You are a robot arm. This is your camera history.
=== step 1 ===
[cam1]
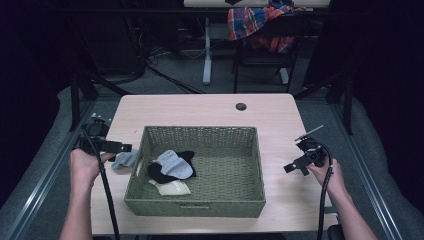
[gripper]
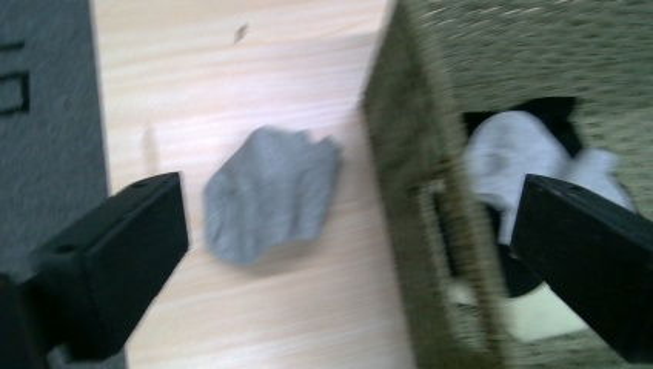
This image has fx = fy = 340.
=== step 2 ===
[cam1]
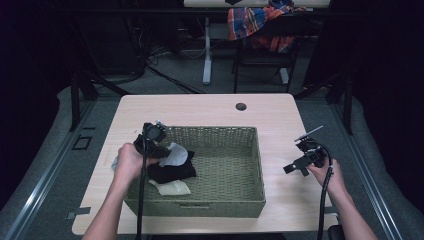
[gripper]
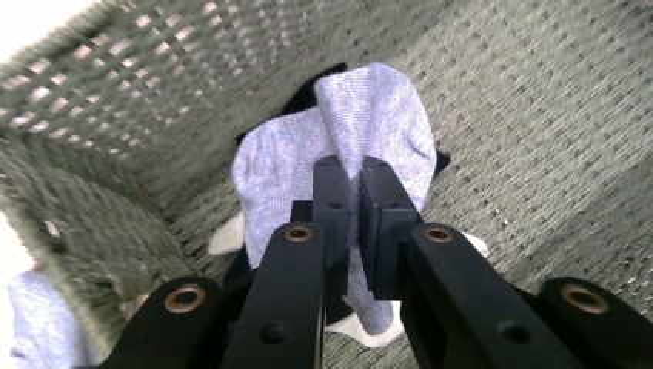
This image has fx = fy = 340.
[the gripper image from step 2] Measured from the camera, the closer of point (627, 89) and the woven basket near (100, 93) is the woven basket near (100, 93).
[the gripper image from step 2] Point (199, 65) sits 0.184 meters from the camera.
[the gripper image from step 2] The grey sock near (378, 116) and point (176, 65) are 0.109 meters apart.
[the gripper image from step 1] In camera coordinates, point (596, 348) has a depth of 0.234 meters.
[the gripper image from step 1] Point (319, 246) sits 0.240 meters from the camera.
